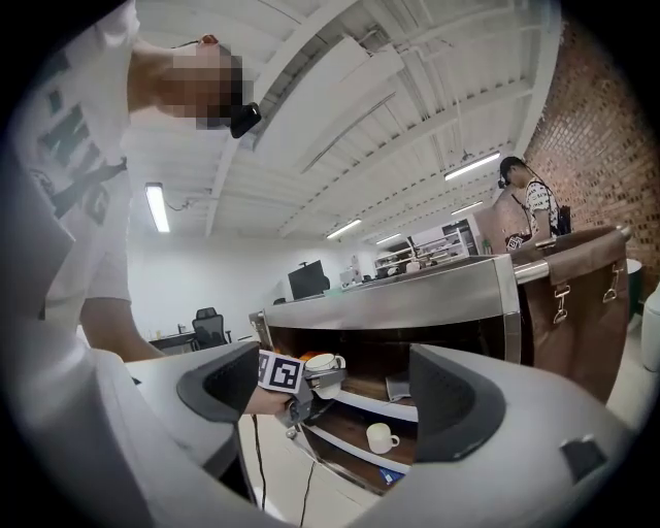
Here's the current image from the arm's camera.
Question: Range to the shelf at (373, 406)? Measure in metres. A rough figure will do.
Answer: The shelf at (373, 406) sits about 0.31 metres away.

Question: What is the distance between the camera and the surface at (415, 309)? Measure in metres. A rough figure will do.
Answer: I'd estimate 0.23 metres.

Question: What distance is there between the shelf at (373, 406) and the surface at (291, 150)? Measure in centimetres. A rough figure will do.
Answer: Around 205 centimetres.

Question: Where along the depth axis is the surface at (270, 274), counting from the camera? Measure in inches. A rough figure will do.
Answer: Estimated at 149 inches.

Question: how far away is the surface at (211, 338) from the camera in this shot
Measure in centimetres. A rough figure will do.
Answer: The camera is 206 centimetres from the surface at (211, 338).

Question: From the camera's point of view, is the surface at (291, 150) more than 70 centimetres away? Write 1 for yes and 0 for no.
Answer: 1

